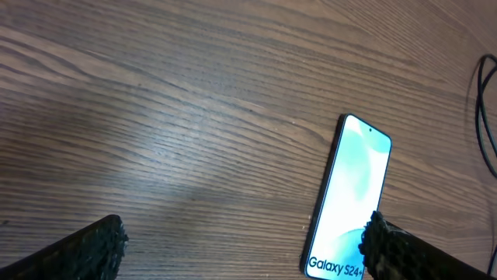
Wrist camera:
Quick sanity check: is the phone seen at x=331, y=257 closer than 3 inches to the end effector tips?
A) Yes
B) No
B
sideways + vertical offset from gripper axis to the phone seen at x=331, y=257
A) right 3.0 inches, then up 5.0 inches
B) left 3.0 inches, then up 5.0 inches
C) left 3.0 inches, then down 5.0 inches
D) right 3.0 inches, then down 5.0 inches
D
